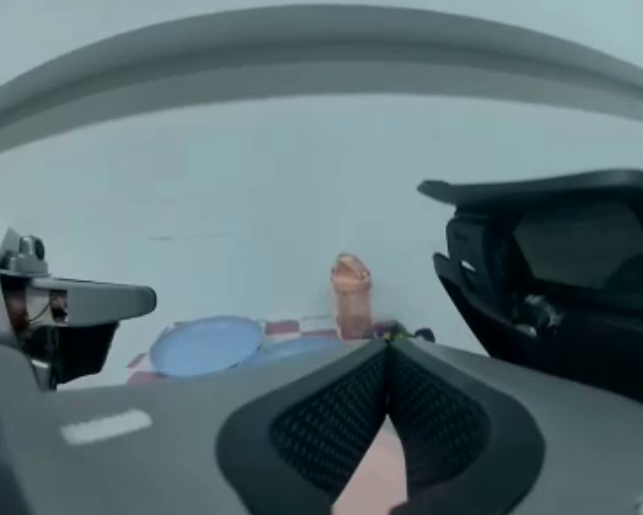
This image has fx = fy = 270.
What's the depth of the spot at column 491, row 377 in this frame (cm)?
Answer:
7.0 centimeters
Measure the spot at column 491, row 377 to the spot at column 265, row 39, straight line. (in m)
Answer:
0.781 meters
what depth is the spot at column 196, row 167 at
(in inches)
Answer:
26.2 inches
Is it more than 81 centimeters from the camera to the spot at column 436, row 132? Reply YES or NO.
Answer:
NO
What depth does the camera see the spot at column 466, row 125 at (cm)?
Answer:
60.3 centimeters
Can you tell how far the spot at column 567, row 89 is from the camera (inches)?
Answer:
21.4 inches
